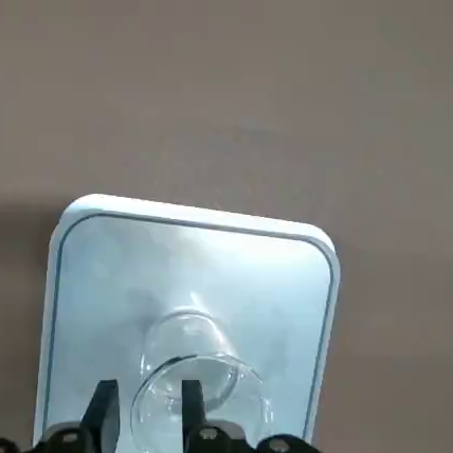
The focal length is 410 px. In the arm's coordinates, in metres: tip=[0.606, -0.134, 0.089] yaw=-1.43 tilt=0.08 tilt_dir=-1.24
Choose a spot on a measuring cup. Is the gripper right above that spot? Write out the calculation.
Measuring cup: pixel (161, 414)
Where the gripper would land: (150, 355)
Offset right in the picture ≈ 0.004 m
Offset up in the picture ≈ -0.027 m
Picture right, in the arm's axes = (cos(yaw), sin(yaw)) = (cos(-1.43), sin(-1.43)) = (0.140, -0.990)
Picture up, in the arm's axes = (-sin(yaw), cos(yaw)) = (0.990, 0.140)
Move = offset right * picture right + offset up * picture up = 0.004 * (0.140, -0.990) + (-0.027) * (0.990, 0.140) = (-0.026, -0.008) m
Target = tip + move = (0.606, -0.134) + (-0.026, -0.008) = (0.580, -0.142) m
Length of the move = sqrt((-0.026)^2 + (-0.008)^2) = 0.027 m
Lined up (within 0.02 m)? 0.027 >= 0.02, so no
